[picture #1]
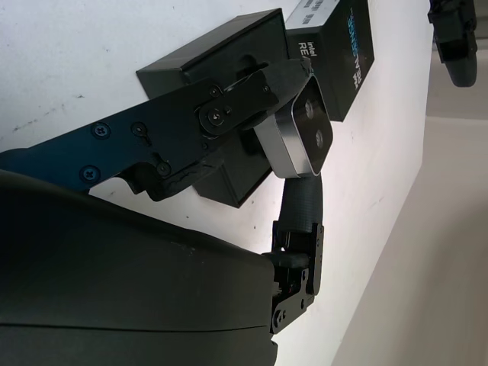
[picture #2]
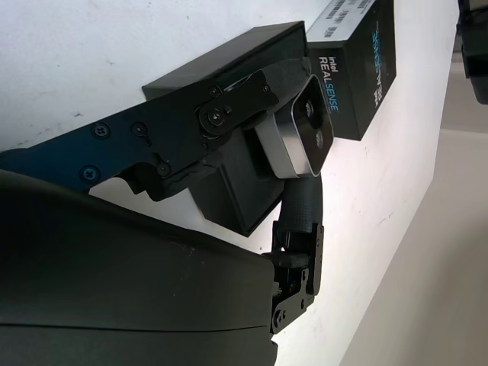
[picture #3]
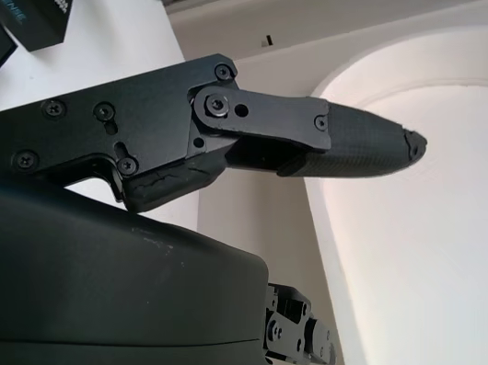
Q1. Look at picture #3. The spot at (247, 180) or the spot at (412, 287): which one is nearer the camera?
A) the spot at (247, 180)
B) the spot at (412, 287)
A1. B

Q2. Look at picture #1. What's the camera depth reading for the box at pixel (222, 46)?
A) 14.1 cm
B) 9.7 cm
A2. A

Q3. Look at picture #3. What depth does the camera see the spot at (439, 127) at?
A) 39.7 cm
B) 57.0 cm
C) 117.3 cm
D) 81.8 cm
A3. D

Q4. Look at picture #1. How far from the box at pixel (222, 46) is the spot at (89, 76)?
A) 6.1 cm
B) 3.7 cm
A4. A

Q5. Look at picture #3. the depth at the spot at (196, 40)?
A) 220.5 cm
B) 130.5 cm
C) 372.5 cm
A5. B

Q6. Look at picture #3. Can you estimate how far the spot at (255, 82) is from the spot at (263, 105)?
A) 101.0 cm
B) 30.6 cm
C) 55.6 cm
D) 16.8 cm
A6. A

